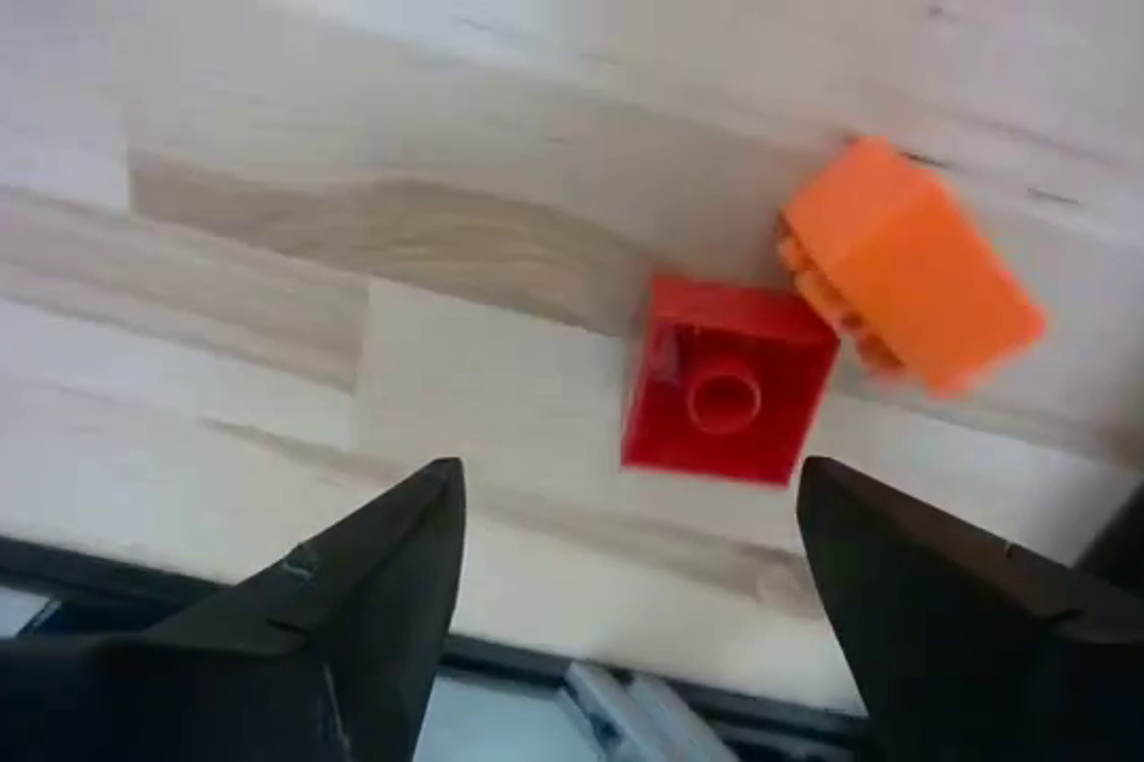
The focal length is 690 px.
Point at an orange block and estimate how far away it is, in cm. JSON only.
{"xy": [890, 261], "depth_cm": 10.1}
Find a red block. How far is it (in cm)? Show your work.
Pixel: (740, 346)
Endpoints: (718, 474), (747, 288)
Size in the image = sqrt((747 - 718)^2 + (474 - 288)^2) = 188 px
Physical size ≈ 3.6 cm
Depth = focal length * physical size / size in the image = 690 * 3.6 / 188 = 13.2 cm
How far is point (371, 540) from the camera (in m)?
0.076
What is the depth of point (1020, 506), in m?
0.160
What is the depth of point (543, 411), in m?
0.153
